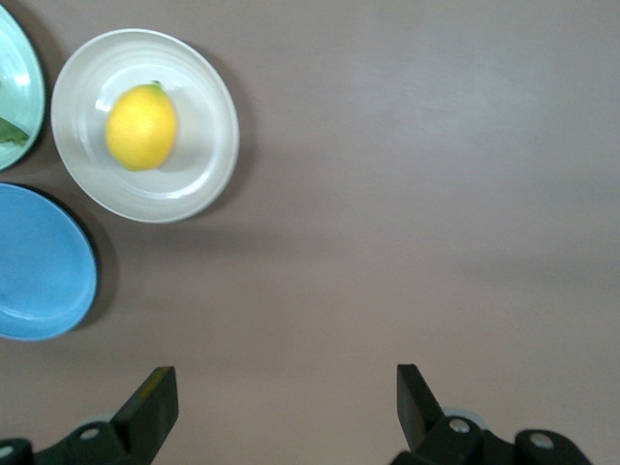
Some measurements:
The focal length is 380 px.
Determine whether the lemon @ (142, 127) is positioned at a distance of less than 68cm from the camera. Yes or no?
yes
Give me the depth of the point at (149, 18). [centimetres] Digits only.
37.1
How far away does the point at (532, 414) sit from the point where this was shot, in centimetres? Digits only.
47.6
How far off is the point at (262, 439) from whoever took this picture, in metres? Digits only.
0.497
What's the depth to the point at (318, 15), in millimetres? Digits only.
364
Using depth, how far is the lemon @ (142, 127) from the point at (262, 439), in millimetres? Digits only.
413
